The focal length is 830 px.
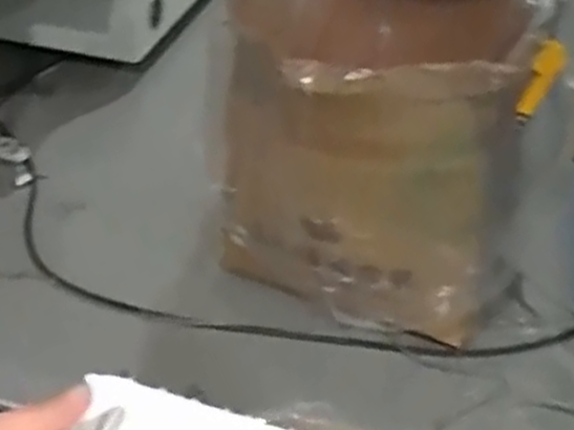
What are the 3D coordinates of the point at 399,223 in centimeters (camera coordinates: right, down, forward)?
(21.6, 1.7, 161.3)

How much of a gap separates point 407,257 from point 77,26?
1499 millimetres

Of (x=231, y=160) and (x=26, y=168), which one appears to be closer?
(x=231, y=160)

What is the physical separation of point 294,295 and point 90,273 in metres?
0.523

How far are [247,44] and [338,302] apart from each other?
0.552m

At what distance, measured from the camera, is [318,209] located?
1620mm

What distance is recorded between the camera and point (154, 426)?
47.5 cm

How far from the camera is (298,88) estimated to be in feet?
4.836

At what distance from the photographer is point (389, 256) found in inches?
65.00

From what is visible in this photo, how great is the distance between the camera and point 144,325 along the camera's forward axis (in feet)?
6.351

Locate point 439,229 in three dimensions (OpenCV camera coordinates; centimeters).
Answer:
(29.0, 2.7, 160.4)

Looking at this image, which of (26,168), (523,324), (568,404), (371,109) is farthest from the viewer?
(26,168)

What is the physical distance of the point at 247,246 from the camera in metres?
1.825

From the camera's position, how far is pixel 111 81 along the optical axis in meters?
2.801

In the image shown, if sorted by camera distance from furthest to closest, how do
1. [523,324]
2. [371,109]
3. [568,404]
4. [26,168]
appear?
[26,168], [523,324], [568,404], [371,109]

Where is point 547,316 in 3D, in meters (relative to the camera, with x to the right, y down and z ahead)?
(0.583, 0.227, 1.901)

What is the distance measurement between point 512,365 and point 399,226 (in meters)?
0.440

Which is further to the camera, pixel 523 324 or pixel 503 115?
pixel 523 324

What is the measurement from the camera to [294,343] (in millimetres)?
1921

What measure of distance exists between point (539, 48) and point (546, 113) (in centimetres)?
51.6

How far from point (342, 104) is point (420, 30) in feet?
2.120

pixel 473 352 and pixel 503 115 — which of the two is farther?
pixel 473 352

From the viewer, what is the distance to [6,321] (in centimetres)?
187.3
